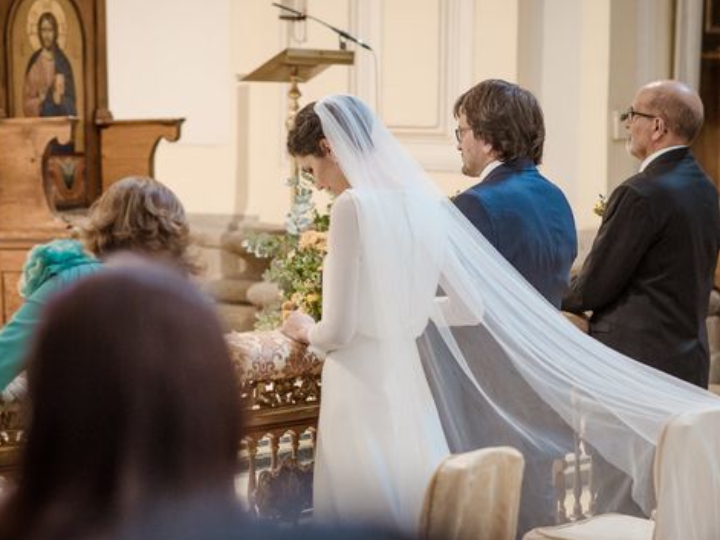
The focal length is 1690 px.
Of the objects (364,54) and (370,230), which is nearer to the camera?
(370,230)

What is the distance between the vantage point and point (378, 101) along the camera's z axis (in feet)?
31.1

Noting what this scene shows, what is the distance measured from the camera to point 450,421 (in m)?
4.00

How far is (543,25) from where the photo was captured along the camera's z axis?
9.13 metres

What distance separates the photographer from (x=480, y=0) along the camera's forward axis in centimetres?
914

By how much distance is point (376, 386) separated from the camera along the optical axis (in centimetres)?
396

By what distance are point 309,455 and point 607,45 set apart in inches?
143

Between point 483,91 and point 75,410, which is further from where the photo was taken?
point 483,91

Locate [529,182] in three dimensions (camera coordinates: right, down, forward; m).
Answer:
(0.42, -0.22, 4.19)

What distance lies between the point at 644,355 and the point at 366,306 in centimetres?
108

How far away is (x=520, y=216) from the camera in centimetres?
416

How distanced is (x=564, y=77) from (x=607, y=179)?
0.62 m

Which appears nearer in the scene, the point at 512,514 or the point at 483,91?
the point at 512,514

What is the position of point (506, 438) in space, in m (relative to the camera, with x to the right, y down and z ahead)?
(0.34, 0.40, 3.98)

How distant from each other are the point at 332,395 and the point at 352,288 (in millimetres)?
281

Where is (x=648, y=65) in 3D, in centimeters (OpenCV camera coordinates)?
(155, -110, 907)

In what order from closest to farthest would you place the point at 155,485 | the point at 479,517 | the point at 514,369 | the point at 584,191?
1. the point at 155,485
2. the point at 479,517
3. the point at 514,369
4. the point at 584,191

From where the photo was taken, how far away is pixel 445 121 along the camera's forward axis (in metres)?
9.26

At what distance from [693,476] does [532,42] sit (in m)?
5.73

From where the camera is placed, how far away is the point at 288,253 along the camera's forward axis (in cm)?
490

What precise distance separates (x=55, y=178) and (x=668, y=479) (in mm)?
5675

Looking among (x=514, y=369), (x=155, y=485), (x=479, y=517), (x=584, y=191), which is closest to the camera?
(x=155, y=485)

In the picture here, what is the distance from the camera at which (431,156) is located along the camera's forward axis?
30.6ft
